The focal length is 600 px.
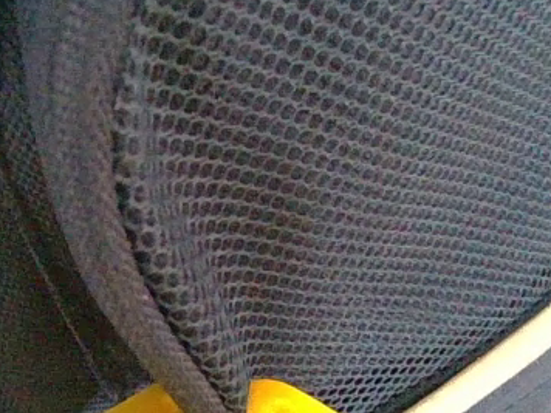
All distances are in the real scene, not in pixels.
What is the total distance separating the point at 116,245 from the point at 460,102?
5.4 centimetres

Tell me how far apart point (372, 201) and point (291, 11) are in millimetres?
31

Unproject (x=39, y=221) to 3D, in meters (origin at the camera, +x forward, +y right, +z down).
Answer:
(0.087, -0.035, 0.002)

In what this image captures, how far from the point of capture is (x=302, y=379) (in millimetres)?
95

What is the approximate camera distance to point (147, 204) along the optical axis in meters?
0.066

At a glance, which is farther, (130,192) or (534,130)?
(534,130)

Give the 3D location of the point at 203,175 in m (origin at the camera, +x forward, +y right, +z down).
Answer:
(0.073, -0.009, -0.004)

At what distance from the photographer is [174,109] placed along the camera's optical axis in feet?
0.219

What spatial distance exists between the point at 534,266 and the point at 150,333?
0.257 ft

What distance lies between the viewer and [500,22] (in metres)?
0.089

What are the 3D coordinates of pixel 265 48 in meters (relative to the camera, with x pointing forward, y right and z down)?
(0.070, -0.001, -0.018)

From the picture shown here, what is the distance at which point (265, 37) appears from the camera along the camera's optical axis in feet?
0.231

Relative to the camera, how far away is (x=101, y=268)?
66 mm

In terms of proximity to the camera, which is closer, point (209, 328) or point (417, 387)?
point (209, 328)

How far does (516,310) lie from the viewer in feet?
0.388

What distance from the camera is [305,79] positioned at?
0.076m

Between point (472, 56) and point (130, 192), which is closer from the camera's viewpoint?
point (130, 192)

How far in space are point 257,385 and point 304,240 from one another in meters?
0.023

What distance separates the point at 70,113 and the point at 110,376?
53 mm

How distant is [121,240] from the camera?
0.214 feet
